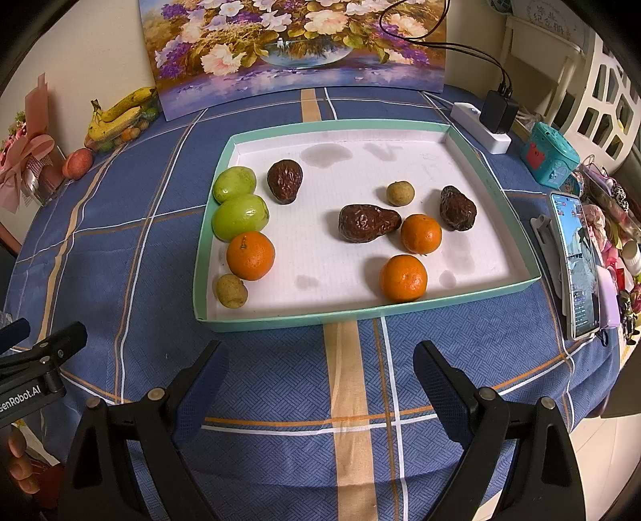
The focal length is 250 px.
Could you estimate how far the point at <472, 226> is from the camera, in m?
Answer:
0.195 metres.
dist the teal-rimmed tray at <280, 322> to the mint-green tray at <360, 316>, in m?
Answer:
0.056 metres.
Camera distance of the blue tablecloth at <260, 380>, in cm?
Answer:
16.4 centimetres.
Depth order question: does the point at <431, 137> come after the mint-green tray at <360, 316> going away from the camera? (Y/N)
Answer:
Y.
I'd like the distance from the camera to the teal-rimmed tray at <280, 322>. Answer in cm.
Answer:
16.6 centimetres.
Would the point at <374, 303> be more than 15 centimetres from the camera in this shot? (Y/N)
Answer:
Y.
